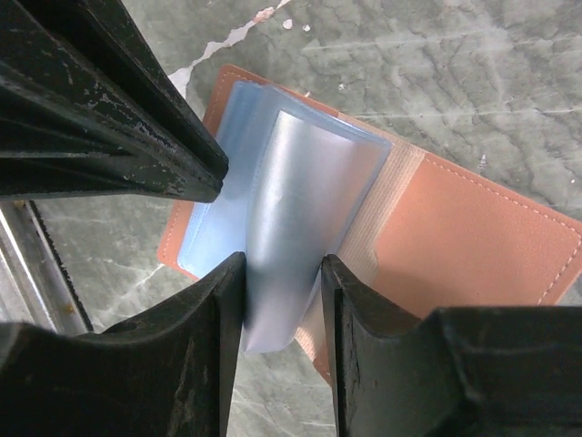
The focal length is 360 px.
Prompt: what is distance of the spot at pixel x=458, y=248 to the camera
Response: That's 14.2 cm.

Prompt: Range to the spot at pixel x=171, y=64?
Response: 17.4 cm from the camera.

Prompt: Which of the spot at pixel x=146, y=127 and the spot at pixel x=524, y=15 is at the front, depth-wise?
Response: The spot at pixel x=146, y=127, I think.

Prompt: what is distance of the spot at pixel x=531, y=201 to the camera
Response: Somewhere near 13.4 cm.

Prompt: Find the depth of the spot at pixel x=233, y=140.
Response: Roughly 15.8 cm.

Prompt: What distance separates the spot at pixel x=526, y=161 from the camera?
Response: 13.2 cm from the camera.

